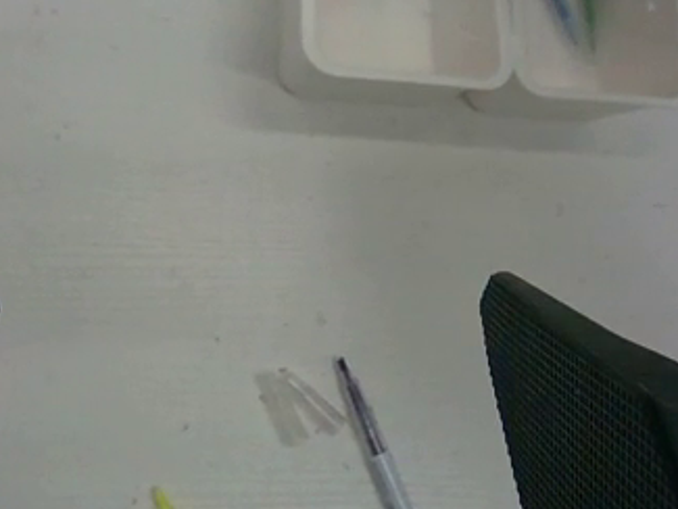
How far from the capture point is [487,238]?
1.358ft

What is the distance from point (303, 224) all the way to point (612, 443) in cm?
28.7

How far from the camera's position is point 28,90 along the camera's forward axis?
0.345 meters

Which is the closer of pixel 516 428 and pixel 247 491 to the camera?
pixel 516 428

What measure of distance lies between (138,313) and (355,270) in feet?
0.339

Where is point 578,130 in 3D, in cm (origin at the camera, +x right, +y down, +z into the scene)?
(12.8, -6.7, 44.3)

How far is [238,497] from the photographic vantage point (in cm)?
35.4

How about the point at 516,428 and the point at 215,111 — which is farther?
the point at 215,111

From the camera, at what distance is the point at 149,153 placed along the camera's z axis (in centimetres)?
36.0

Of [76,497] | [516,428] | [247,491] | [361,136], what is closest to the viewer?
[516,428]

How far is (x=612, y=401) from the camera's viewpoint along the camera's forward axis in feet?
0.331

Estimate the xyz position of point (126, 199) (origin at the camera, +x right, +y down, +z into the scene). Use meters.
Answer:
(-0.094, -0.025, 0.354)

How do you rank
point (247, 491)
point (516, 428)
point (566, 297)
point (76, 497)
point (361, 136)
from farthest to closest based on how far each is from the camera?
point (566, 297) > point (361, 136) > point (247, 491) > point (76, 497) > point (516, 428)

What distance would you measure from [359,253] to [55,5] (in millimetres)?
181

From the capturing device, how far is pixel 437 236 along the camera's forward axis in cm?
40.5

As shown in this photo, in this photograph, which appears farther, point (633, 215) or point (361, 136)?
point (633, 215)

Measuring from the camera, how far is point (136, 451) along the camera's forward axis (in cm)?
34.2

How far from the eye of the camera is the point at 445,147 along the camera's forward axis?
413 millimetres

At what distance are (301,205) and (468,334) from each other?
0.338 ft

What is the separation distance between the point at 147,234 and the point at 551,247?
20.6 centimetres

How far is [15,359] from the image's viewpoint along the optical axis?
1.081ft

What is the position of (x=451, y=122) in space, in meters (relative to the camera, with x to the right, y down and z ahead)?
(0.057, -0.068, 0.416)
